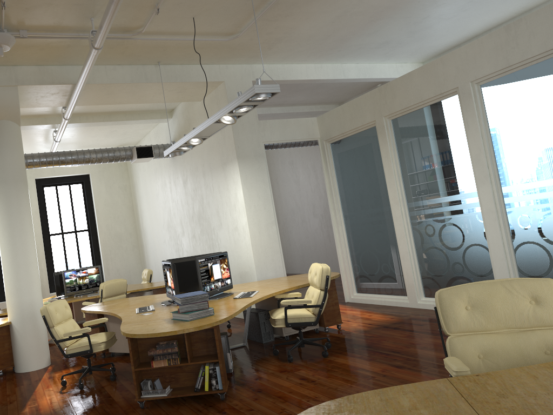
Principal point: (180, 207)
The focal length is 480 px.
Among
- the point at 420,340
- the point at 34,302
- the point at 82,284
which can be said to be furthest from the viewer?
the point at 82,284

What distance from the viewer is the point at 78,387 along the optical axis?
564 centimetres

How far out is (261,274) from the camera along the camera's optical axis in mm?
8059

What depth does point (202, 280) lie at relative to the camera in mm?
5895

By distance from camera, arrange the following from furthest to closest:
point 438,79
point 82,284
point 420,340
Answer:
point 82,284, point 438,79, point 420,340

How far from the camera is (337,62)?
911cm

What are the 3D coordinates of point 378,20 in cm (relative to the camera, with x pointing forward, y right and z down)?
(744, 308, -290)

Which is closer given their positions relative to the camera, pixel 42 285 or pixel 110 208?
pixel 42 285

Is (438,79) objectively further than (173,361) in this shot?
Yes

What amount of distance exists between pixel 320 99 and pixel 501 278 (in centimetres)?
673

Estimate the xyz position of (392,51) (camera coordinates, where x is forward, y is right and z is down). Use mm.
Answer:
(8967, 3960, -2917)

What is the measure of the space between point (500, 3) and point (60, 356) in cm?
888

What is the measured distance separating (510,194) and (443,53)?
16.1 ft

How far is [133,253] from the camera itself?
47.3 feet

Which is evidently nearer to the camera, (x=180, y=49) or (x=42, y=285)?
(x=180, y=49)

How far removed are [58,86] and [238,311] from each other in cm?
455

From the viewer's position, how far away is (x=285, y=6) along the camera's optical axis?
6491 millimetres

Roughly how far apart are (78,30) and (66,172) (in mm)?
8113

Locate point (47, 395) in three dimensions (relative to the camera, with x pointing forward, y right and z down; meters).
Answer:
(5.51, -1.54, 2.16)

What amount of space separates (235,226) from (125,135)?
197 inches

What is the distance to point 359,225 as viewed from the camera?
8.25 metres

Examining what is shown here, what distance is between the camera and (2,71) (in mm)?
6991

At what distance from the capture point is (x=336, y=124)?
8371mm
